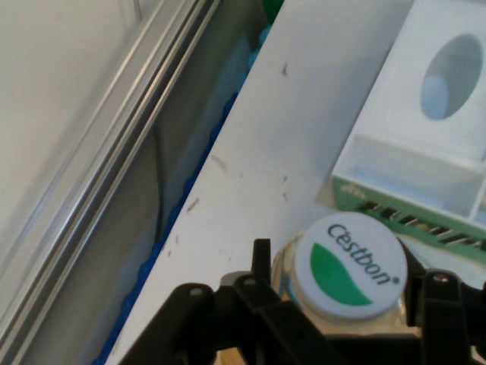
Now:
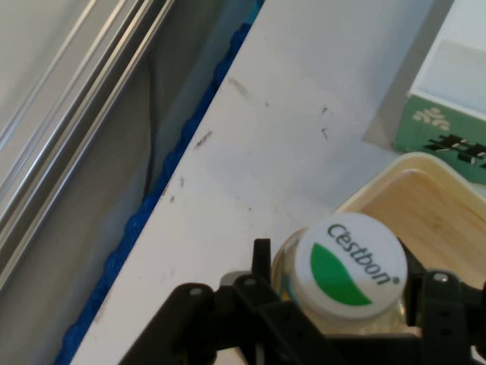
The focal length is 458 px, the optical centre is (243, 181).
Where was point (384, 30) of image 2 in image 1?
[330, 114]
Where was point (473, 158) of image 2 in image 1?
[390, 217]
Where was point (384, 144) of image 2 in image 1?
[331, 205]
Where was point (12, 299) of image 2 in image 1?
[45, 339]
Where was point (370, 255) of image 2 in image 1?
moved
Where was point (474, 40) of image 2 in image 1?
[378, 133]
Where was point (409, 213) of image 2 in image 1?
hidden
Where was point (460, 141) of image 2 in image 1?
[377, 205]
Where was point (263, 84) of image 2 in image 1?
[239, 159]
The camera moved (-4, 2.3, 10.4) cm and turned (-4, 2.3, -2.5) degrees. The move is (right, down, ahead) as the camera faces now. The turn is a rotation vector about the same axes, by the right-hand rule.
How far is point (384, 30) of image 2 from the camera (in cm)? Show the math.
Match in image 1: (330, 114)
Lens distortion: small
Corrected for the turn = (330, 114) rotated by (4, -2.3, 2.5) degrees = (316, 85)
Disparity in x = 316 - 384 = -68 px
Pixels from centre = 316 - 243 = 73 px
Depth = (focal length * move right - pixels from centre * move ahead) / disparity = (458 * (-4) - 73 * 10.4) / (-68) = (-1832 - 759.2) / (-68) = -2591.2 / (-68) = 38.1 cm
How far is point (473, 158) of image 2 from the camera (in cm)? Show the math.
Match in image 1: (390, 217)
Lens distortion: small
Corrected for the turn = (390, 217) rotated by (4, -2.3, 2.5) degrees = (369, 191)
Disparity in x = 369 - 473 = -104 px
Pixels from centre = 369 - 243 = 126 px
Depth = (focal length * move right - pixels from centre * move ahead) / disparity = (458 * (-4) - 126 * 10.4) / (-104) = (-1832 - 1310.4) / (-104) = -3142.4 / (-104) = 30.2 cm
